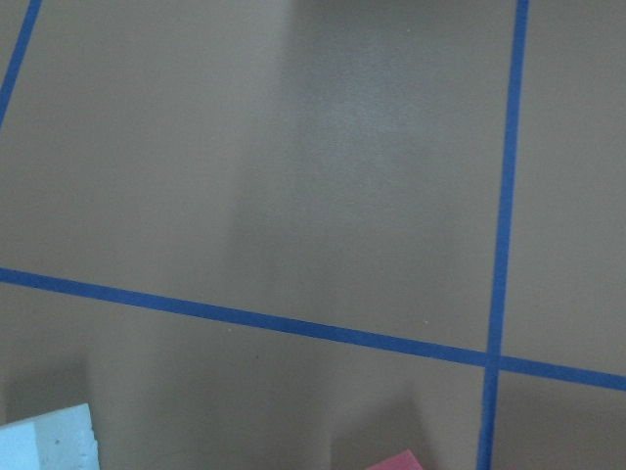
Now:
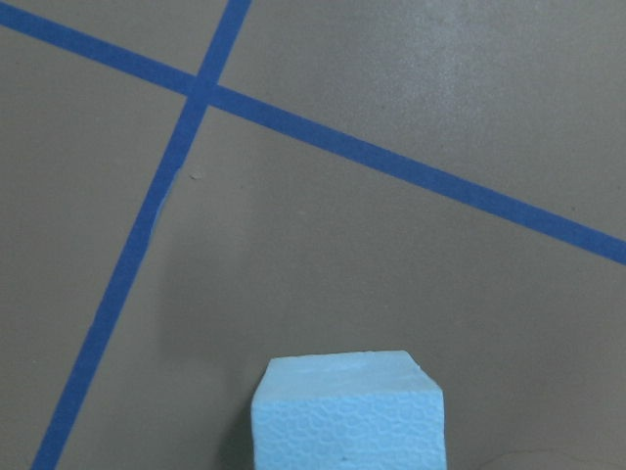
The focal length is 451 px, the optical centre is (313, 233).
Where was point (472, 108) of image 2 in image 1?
[120, 244]
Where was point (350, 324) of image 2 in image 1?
[58, 394]
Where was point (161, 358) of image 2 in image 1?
out of view
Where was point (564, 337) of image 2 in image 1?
[193, 376]
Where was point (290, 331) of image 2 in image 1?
[22, 406]
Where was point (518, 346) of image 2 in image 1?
[165, 387]
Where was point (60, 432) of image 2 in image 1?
out of view
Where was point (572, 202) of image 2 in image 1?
[188, 289]
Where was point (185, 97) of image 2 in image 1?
out of view
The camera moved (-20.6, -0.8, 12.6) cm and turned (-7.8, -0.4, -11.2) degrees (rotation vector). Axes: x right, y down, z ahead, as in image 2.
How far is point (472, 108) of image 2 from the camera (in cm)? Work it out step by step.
Same point in image 1: (120, 244)
Lens distortion: small
Corrected for the turn = (120, 244) rotated by (7.8, 0.4, 11.2) degrees = (129, 145)
Parallax in x = 129 - 472 = -343 px
Pixels from centre = 129 - 313 = -184 px
Depth = (focal length · move right - pixels from centre · move ahead) / parallax = (451 · (-20.6) - (-184) · 12.6) / (-343) = (-9290.6 - (-2318.4)) / (-343) = -6972.2 / (-343) = 20.3 cm
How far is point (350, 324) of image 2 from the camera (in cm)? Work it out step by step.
Same point in image 1: (58, 394)
Lens distortion: small
Corrected for the turn = (58, 394) rotated by (7.8, 0.4, 11.2) degrees = (50, 278)
Parallax in x = 50 - 350 = -300 px
Pixels from centre = 50 - 313 = -263 px
Depth = (focal length · move right - pixels from centre · move ahead) / parallax = (451 · (-20.6) - (-263) · 12.6) / (-300) = (-9290.6 - (-3313.8)) / (-300) = -5976.8 / (-300) = 19.9 cm
